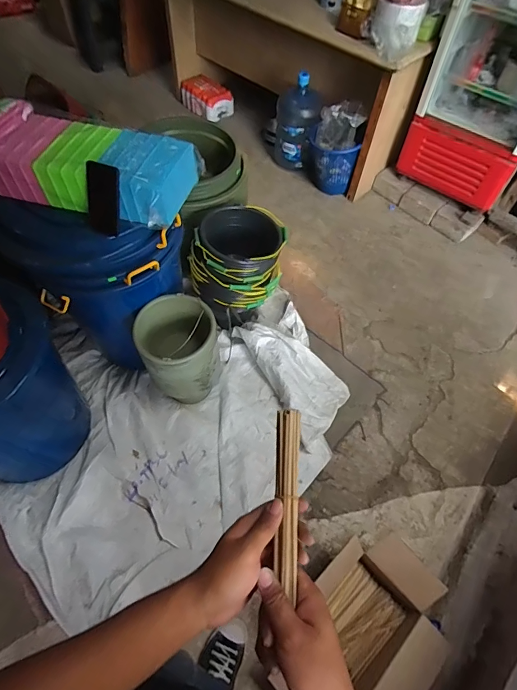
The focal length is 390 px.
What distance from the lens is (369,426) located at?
1422 mm

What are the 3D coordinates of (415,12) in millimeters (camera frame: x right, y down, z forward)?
(600, -1271, 1475)

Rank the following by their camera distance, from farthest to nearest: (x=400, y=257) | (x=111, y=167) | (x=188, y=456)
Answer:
(x=400, y=257), (x=188, y=456), (x=111, y=167)

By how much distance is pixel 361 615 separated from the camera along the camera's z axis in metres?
1.094

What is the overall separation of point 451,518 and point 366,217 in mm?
1439

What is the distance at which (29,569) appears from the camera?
1.109 m

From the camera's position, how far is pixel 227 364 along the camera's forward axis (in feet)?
4.871

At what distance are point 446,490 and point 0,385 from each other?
1381 millimetres

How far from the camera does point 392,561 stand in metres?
1.088

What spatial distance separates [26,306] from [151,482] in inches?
25.67

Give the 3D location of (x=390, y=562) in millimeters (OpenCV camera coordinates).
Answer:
(373, 613, 1088)

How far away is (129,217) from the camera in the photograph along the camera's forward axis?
967 mm

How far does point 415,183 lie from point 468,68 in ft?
1.656

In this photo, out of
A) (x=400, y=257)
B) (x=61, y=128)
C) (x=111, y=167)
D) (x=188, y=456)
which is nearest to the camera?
(x=111, y=167)

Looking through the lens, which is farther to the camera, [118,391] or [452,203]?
[452,203]

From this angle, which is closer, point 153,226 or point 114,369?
point 153,226

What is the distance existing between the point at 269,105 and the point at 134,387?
1908 mm

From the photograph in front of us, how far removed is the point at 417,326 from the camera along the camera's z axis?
5.476 feet

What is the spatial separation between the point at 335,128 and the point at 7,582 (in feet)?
6.958

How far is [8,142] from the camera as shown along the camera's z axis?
37.63 inches

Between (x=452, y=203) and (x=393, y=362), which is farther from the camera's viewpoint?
(x=452, y=203)

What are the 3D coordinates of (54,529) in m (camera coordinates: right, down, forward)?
(-0.594, 0.537, 1.120)

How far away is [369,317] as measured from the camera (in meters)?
1.686
